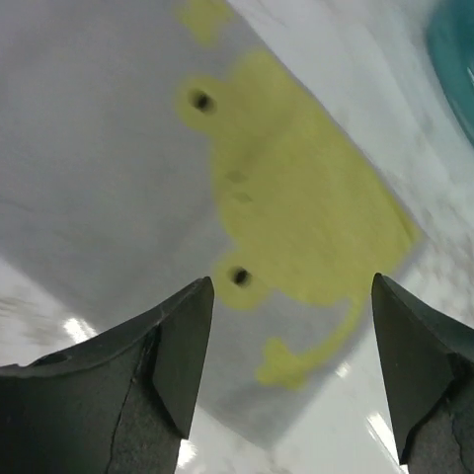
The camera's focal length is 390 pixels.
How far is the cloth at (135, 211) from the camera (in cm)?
29.9
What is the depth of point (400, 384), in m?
0.11
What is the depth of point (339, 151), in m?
0.34
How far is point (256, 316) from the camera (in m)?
0.31
